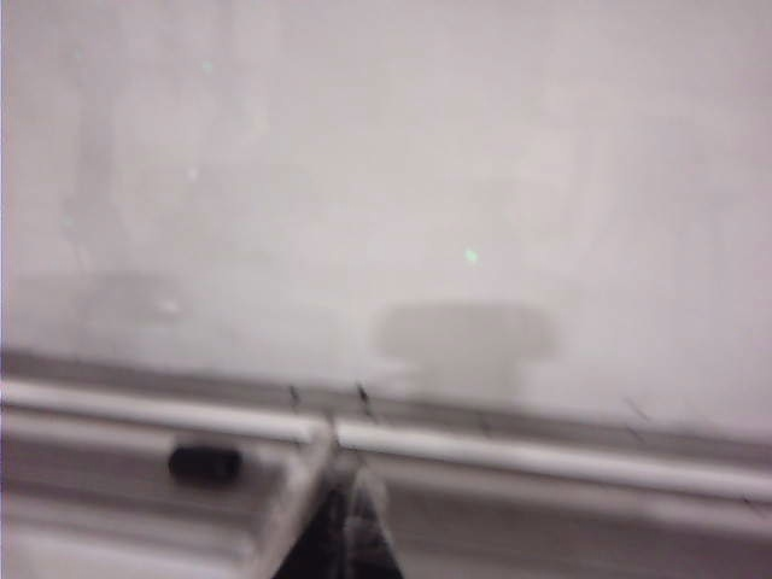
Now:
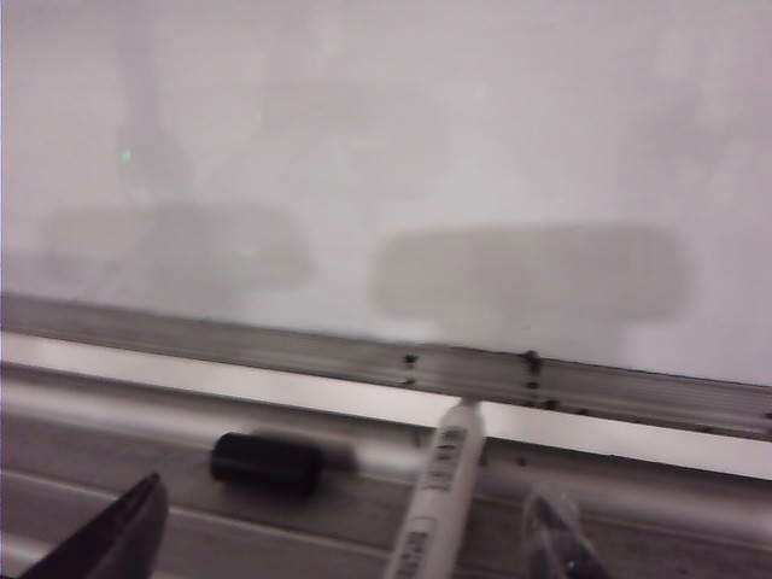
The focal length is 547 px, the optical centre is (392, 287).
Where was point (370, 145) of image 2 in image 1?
[275, 280]
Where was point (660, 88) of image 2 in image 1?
[414, 266]
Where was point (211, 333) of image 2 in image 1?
[170, 383]
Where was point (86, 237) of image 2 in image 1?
[91, 320]
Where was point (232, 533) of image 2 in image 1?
[182, 506]
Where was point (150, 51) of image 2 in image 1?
[151, 224]
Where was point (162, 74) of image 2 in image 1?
[157, 235]
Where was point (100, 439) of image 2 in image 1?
[89, 454]
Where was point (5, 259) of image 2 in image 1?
[26, 332]
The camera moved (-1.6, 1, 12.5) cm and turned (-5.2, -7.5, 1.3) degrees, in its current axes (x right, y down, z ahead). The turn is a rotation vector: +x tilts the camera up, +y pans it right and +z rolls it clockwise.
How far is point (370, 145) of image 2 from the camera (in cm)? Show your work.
In image 1: (275, 280)
Lens distortion: small
With the camera's turn undone = (275, 280) rotated by (5.2, 7.5, -1.3) degrees = (347, 233)
Disparity in y = 233 - 145 = 88 px
Pixels from centre = 233 - 287 = -54 px
Depth = (focal length * move down - pixels from centre * move ahead) / disparity = (547 * 1 - (-54) * 12.5) / 88 = (547 - (-675)) / 88 = 1222 / 88 = 13.9 cm
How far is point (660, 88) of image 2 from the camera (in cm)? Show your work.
In image 1: (414, 266)
Lens distortion: small
With the camera's turn undone = (414, 266) rotated by (5.2, 7.5, -1.3) degrees = (486, 214)
Disparity in x = 486 - 660 = -174 px
Pixels from centre = 486 - 392 = 94 px
Depth = (focal length * move right - pixels from centre * move ahead) / disparity = (547 * (-1.6) - 94 * 12.5) / (-174) = (-875.2 - 1175) / (-174) = -2050.2 / (-174) = 11.8 cm
